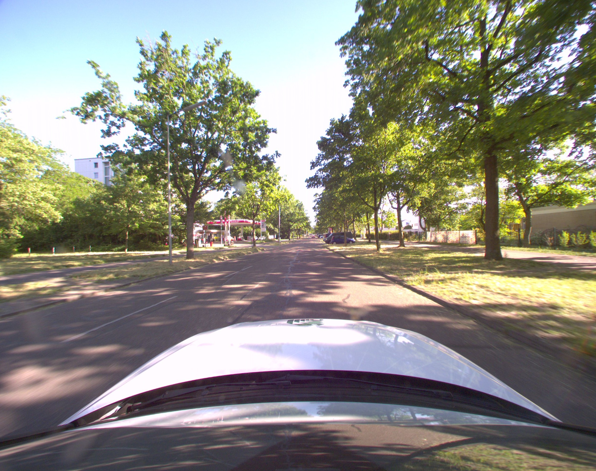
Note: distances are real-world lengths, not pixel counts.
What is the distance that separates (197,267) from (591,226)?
94.1 ft

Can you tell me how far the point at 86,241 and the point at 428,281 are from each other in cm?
4512

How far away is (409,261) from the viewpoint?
37.3 feet

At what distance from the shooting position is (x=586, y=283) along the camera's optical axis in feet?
19.1

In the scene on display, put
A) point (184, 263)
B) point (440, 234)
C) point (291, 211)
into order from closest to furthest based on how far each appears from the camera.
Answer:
point (184, 263)
point (440, 234)
point (291, 211)

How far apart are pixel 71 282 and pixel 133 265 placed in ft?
12.4

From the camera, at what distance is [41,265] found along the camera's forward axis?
13.3 metres

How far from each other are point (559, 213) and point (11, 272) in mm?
39857

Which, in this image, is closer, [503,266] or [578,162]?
[503,266]

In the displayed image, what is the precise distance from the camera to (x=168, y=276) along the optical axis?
10.5 m

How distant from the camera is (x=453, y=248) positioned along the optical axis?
19.2m

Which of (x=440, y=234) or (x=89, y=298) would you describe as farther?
(x=440, y=234)

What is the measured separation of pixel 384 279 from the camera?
7691 mm

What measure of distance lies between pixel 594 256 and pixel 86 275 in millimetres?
24271

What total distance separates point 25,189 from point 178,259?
19.7 m

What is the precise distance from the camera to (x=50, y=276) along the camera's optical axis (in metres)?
10.1

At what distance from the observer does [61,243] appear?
3523cm

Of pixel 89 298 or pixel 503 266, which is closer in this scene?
pixel 89 298

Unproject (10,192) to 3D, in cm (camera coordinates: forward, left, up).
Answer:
(2070, 2703, 378)

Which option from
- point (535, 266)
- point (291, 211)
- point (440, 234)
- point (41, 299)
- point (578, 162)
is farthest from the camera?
point (291, 211)

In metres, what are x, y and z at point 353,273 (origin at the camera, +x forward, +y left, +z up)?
(8.89, -2.05, -1.55)

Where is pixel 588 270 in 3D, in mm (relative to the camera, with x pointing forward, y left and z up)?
(7500, -9612, -1212)

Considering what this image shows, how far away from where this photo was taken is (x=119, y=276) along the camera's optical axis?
9844mm
